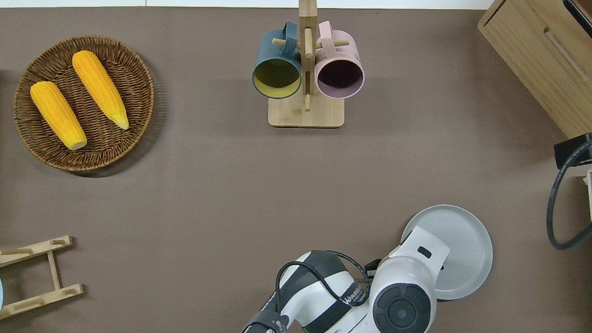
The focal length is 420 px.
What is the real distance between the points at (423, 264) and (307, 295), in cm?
18.8
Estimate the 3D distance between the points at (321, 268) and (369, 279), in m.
0.217
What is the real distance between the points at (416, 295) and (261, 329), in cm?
18.5
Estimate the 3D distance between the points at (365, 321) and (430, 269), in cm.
16.0
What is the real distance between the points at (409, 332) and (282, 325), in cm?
15.0
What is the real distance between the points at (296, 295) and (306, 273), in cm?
3.2
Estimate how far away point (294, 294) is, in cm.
53.5
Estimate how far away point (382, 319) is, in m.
0.500
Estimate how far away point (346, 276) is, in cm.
57.9
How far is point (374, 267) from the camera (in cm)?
80.1
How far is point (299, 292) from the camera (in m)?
0.540
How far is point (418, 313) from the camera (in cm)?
49.9
